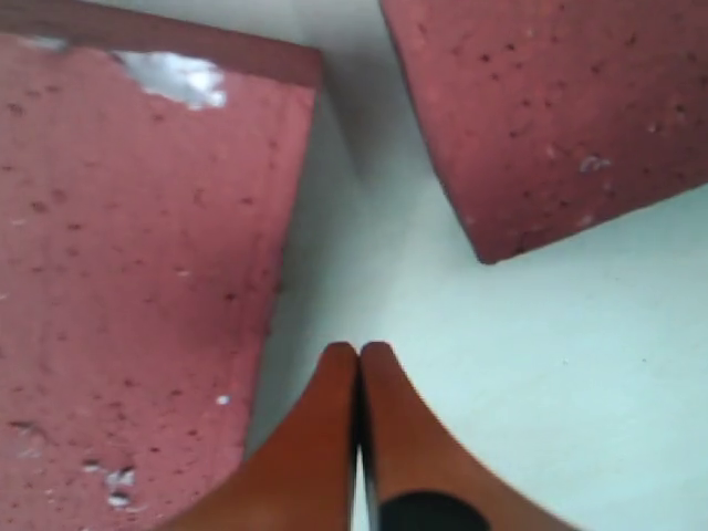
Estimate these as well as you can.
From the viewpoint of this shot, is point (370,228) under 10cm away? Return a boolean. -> false
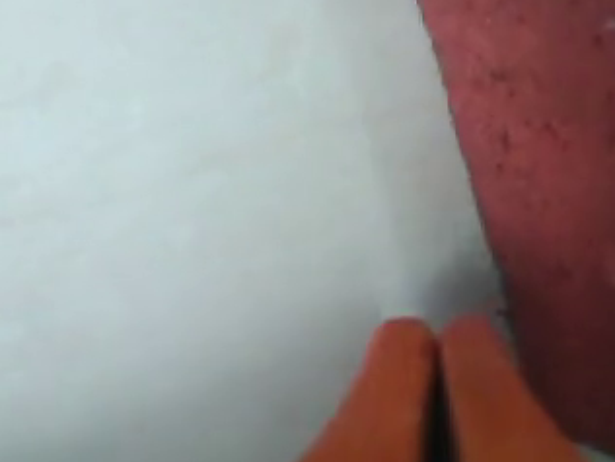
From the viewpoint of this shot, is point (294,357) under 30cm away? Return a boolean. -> true
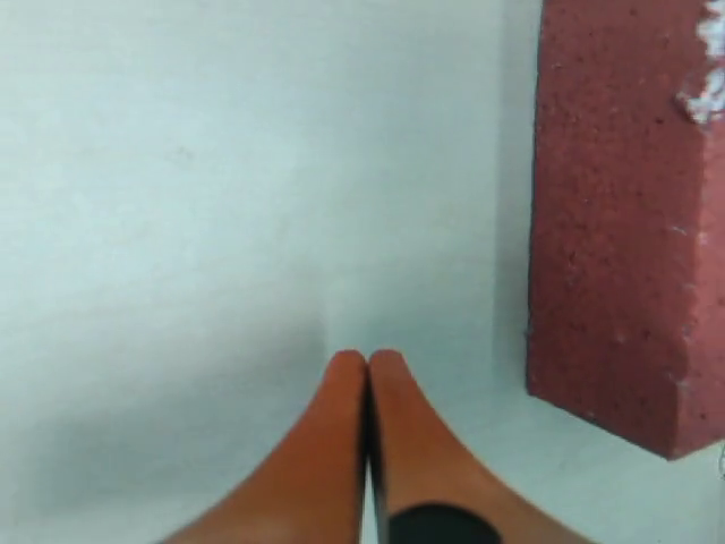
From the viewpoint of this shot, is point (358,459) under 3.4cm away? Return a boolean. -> false
